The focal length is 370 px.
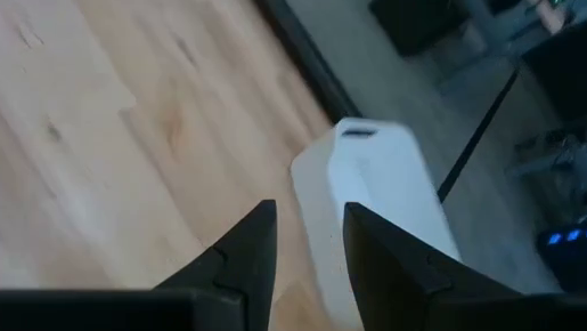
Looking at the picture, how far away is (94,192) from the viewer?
27.2 centimetres

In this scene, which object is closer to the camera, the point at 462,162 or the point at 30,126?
the point at 30,126

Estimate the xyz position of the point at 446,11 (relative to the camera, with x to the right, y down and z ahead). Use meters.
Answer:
(1.021, -1.029, 2.490)

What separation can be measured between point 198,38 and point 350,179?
0.798 ft

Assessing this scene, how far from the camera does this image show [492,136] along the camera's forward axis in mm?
3250

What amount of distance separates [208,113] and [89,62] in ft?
0.374

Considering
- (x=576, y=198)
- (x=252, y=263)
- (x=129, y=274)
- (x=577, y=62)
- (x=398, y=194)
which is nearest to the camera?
(x=252, y=263)

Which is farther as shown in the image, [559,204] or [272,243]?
[559,204]

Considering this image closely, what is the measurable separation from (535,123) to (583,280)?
1.750 meters

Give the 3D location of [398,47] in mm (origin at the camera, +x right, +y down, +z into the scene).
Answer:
(767, -868, 2731)

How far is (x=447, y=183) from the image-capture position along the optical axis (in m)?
2.436

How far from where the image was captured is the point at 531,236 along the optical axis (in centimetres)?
296.3

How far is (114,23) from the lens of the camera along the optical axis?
13.18 inches

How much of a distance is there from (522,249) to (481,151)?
0.771m

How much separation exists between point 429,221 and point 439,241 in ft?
0.074

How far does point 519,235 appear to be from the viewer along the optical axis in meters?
2.840

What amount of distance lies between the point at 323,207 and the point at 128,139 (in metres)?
0.187

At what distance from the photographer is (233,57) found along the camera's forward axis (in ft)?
1.370

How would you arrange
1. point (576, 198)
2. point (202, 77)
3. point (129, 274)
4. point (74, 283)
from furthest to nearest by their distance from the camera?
point (576, 198) > point (202, 77) > point (129, 274) > point (74, 283)

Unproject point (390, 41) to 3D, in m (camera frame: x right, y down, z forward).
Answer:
(0.704, -0.904, 2.712)

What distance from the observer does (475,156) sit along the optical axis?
2870mm

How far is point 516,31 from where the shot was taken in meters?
2.699

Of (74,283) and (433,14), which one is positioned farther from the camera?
(433,14)
